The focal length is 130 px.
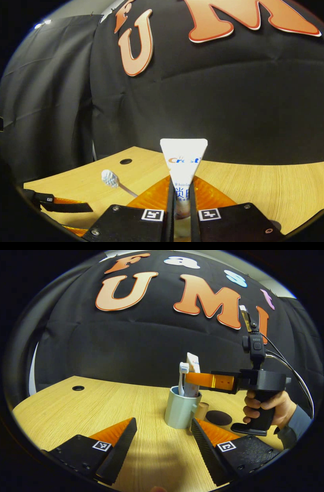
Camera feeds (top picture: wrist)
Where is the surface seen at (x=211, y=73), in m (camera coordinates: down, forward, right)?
(-0.121, 0.248, 0.106)

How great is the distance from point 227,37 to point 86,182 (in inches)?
23.45

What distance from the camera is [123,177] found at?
0.34 meters

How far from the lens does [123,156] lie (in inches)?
20.61

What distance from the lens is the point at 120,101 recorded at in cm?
61.1

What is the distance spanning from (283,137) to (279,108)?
0.237 ft

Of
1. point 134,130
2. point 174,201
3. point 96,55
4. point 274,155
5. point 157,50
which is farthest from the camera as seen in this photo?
point 96,55

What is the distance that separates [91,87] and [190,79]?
0.66 meters

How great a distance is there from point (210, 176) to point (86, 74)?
87.1 cm

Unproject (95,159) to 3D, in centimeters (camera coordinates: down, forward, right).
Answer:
(29.2, 74.8, -46.7)

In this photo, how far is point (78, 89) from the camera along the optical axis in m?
0.63

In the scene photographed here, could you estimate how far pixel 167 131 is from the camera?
414 millimetres

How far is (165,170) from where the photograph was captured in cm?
34.4

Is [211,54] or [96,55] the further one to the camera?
[96,55]

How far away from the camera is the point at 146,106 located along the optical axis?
45.4 cm

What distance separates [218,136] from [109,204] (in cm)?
32.9

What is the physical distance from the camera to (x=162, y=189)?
0.10m

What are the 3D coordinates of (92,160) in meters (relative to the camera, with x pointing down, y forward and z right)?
(0.300, 0.734, -0.491)

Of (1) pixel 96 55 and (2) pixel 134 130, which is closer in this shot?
(2) pixel 134 130

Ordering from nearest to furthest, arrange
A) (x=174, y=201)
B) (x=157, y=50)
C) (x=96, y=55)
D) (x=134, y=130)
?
(x=174, y=201) < (x=157, y=50) < (x=134, y=130) < (x=96, y=55)

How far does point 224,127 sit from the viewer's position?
0.885 ft

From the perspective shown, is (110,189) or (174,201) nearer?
(174,201)

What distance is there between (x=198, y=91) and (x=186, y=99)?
0.04 metres
